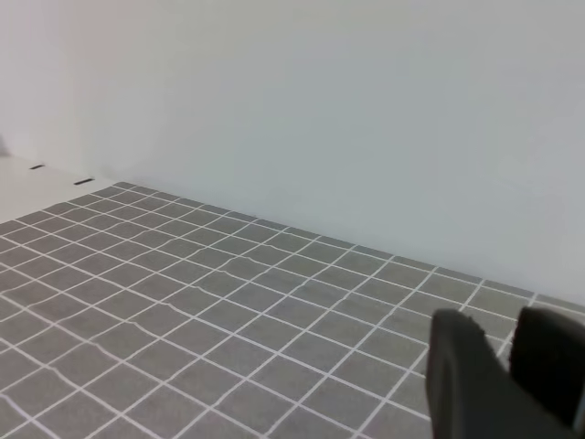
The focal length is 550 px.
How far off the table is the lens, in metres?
approximately 0.261 meters
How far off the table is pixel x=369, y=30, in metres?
approximately 0.225 meters
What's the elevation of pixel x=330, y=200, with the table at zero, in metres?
approximately 0.045 meters
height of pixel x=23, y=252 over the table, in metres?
approximately 0.000 meters
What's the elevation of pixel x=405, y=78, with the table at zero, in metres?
approximately 0.184 meters
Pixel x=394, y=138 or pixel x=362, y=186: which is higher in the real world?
pixel x=394, y=138
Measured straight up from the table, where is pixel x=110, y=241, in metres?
approximately 0.000 meters
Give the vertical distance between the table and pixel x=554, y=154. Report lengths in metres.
approximately 0.130 meters
